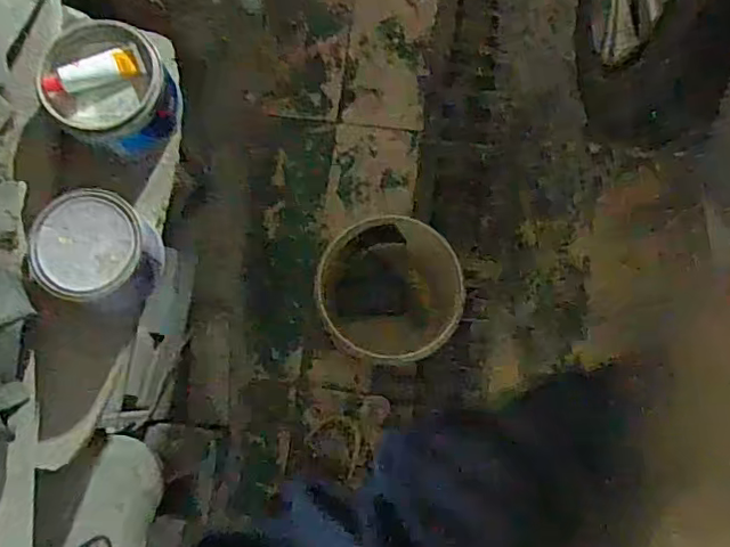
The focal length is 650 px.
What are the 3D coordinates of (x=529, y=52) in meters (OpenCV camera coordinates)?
(0.422, -0.564, 1.656)

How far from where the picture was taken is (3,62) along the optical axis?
2.674 ft

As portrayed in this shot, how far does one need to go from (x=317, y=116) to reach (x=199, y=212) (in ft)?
1.222

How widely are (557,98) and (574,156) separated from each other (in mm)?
170

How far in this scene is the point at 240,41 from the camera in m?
1.508

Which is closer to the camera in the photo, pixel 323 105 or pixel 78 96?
pixel 78 96

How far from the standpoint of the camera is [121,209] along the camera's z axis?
807 millimetres

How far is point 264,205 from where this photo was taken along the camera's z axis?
61.57 inches

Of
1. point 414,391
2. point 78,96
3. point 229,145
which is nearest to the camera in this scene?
point 78,96

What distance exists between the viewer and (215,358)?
148.1 cm

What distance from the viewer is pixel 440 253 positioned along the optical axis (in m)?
1.382

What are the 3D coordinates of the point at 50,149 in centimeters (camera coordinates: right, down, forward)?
(-41.5, -16.3, 85.5)

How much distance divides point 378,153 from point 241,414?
27.20 inches

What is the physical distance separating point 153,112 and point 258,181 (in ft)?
2.253

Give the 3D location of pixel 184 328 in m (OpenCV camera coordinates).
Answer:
(-0.397, 0.122, 1.424)

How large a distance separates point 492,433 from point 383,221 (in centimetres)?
51.8

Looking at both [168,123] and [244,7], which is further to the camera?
[244,7]

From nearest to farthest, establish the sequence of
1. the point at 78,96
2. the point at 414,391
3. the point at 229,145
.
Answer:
1. the point at 78,96
2. the point at 414,391
3. the point at 229,145

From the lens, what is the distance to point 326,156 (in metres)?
1.578

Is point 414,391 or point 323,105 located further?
point 323,105

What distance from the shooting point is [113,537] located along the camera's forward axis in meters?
0.942

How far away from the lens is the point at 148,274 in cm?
82.1

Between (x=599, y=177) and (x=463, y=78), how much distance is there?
42.2 centimetres
